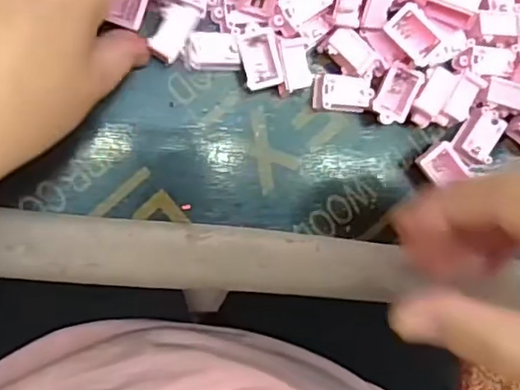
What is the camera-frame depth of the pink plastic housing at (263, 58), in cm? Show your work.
Edge pixels: (253, 24), (267, 88)
True span parallel to the image plane ≈ 3.2 cm
Span in the image = sqrt((267 - 253)^2 + (88 - 24)^2) = 66 px
Focal length ≈ 620 px
Depth = focal length * true span / span in the image = 620 * 3.2 / 66 = 30.1 cm
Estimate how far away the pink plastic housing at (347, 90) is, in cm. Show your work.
Edge pixels: (313, 90), (374, 95)
True span parallel to the image plane ≈ 3.1 cm
Span in the image = sqrt((374 - 313)^2 + (95 - 90)^2) = 61 px
Depth = focal length * true span / span in the image = 620 * 3.1 / 61 = 31.5 cm
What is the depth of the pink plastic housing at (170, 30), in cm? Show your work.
Edge pixels: (187, 5), (157, 57)
True span parallel to the image plane ≈ 2.8 cm
Span in the image = sqrt((187 - 157)^2 + (57 - 5)^2) = 60 px
Depth = focal length * true span / span in the image = 620 * 2.8 / 60 = 28.9 cm
